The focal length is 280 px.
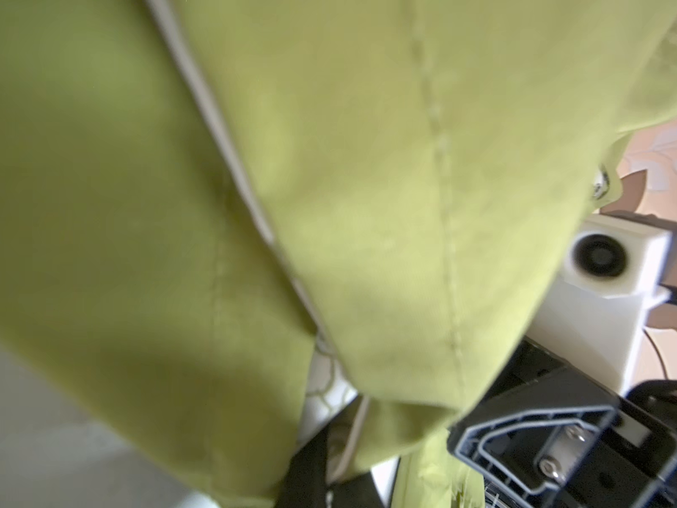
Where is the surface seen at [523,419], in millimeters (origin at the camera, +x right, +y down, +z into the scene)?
(86, 72, 134)

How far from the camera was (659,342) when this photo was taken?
0.562 meters

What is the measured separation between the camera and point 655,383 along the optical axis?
188mm

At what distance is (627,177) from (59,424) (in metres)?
0.874

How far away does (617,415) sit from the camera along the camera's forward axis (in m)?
0.142

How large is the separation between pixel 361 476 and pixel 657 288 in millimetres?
191

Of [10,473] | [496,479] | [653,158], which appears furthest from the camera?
[653,158]

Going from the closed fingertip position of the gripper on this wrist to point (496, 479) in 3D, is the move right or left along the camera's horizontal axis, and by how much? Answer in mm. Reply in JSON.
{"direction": "right", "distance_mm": 82}

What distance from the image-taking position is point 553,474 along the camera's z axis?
13.9 cm

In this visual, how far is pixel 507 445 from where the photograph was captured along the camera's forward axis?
5.53 inches

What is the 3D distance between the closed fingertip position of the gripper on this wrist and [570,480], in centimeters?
14.3

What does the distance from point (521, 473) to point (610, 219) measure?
135mm

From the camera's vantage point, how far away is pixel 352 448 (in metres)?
0.072

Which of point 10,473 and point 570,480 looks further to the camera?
point 570,480

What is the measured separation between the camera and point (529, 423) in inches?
5.24

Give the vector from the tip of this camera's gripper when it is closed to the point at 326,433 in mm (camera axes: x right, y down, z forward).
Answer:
(0, -4, -14)

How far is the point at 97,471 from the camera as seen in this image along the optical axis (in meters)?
0.059

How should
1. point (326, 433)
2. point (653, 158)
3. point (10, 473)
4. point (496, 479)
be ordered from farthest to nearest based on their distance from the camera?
point (653, 158) → point (496, 479) → point (326, 433) → point (10, 473)

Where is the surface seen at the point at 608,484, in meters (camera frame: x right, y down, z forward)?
(0.136, 0.109, 0.147)

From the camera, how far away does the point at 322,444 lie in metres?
0.077

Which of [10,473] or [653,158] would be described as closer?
[10,473]

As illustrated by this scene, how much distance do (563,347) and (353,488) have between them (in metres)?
0.162

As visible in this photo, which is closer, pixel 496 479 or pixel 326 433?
pixel 326 433

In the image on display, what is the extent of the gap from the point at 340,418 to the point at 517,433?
0.360ft

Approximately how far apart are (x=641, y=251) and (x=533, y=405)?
0.093m

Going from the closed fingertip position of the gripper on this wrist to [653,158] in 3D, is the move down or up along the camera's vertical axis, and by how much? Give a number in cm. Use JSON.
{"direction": "up", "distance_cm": 23.0}

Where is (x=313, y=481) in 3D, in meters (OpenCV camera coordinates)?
(-0.006, 0.050, 0.066)
